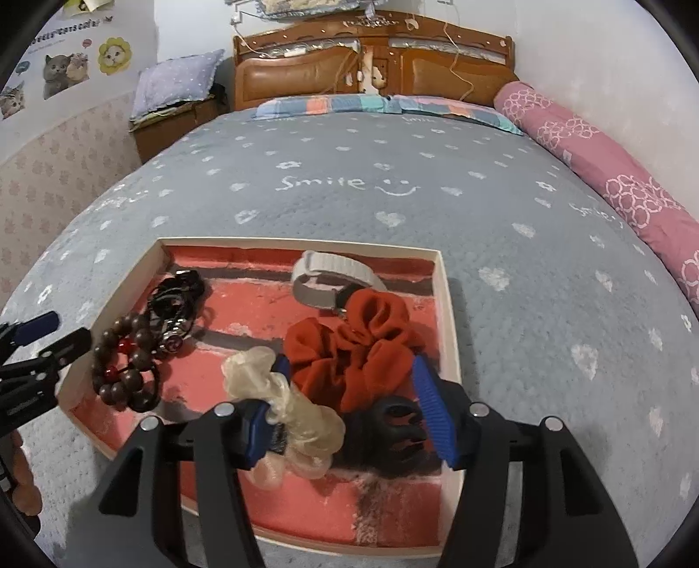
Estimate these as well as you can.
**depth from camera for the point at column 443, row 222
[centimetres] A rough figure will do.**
34 centimetres

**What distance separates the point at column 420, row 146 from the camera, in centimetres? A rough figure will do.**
62 centimetres

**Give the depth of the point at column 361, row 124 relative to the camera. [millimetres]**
802 millimetres

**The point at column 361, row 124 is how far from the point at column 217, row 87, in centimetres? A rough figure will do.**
122 centimetres

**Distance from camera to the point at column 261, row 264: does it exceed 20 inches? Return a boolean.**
false

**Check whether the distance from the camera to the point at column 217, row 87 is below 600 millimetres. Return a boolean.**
false

